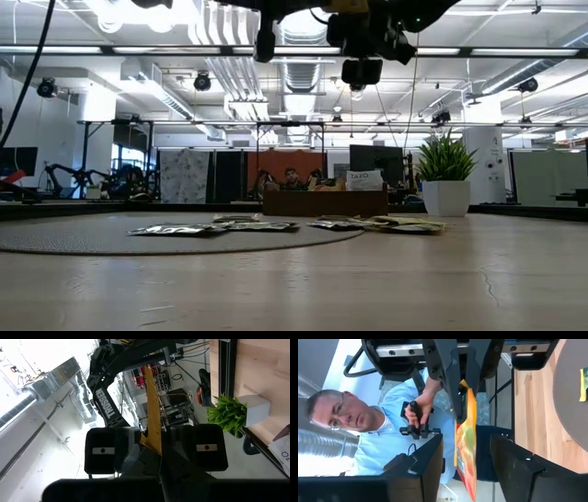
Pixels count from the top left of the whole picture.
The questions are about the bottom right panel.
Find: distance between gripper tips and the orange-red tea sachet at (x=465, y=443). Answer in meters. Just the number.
0.007
